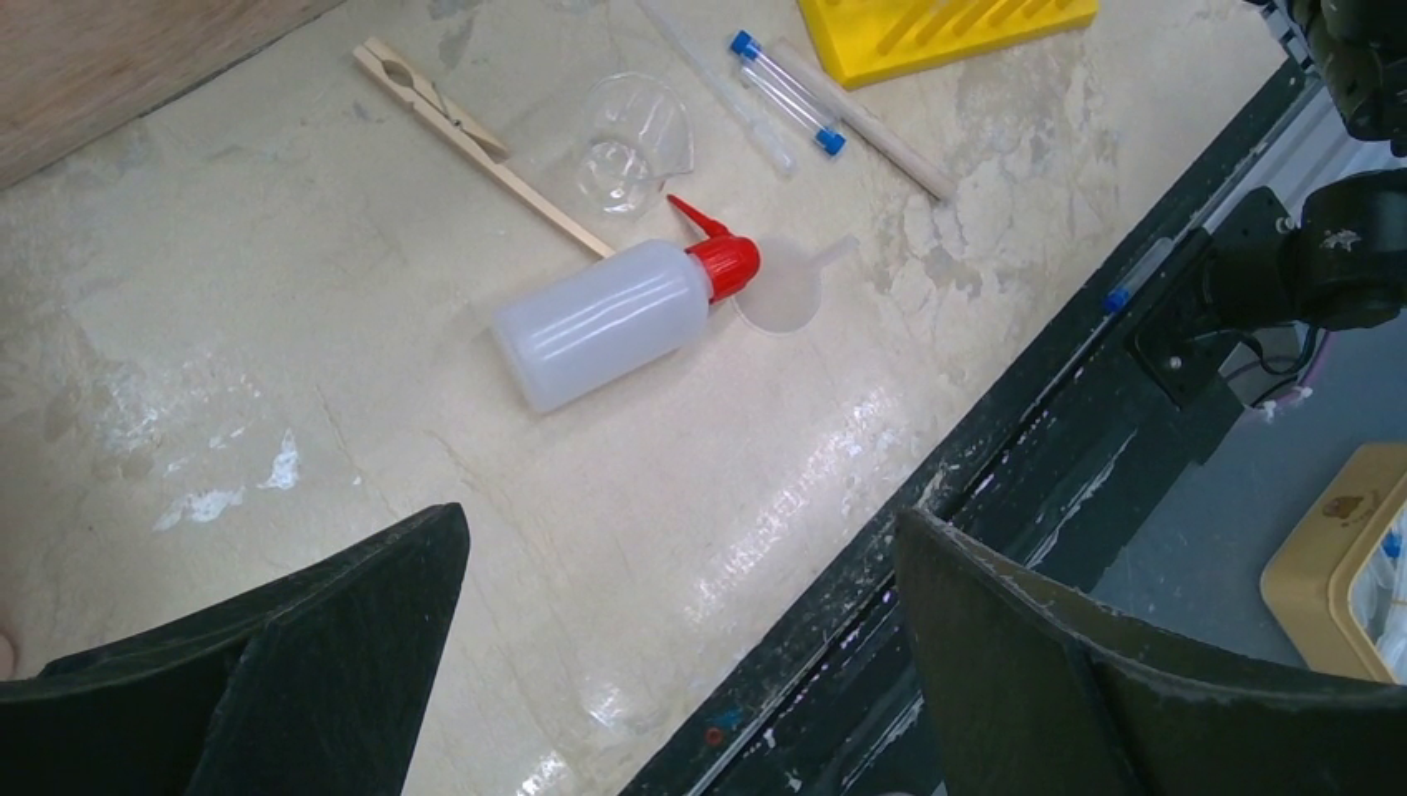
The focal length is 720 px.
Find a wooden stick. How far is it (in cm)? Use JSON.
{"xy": [803, 70], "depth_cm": 45.2}
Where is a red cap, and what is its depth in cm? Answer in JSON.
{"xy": [730, 257], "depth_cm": 39.3}
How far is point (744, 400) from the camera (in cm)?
43.3
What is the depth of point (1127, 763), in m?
0.065
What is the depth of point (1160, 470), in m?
0.516
